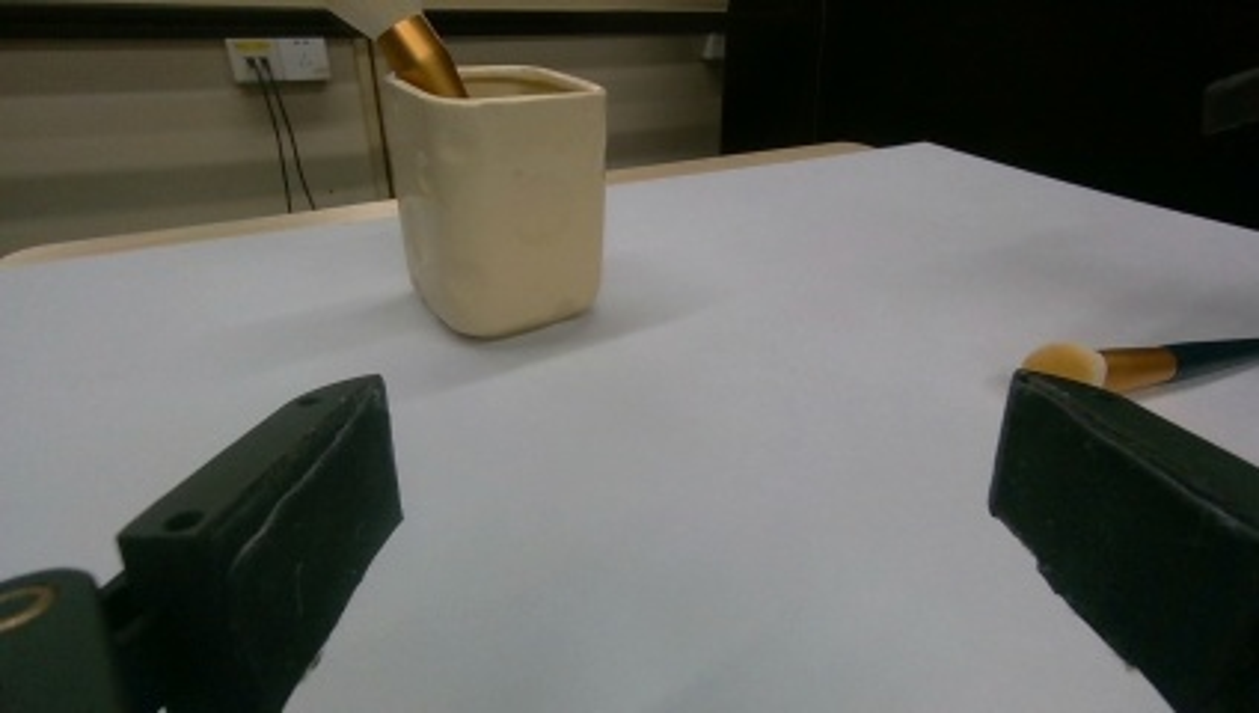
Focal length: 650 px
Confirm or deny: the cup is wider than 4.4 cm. yes
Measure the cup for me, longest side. I'd put the cup at 13.5 cm.
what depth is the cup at 25.6 cm from the camera.
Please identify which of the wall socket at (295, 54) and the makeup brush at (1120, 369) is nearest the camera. The makeup brush is closer to the camera.
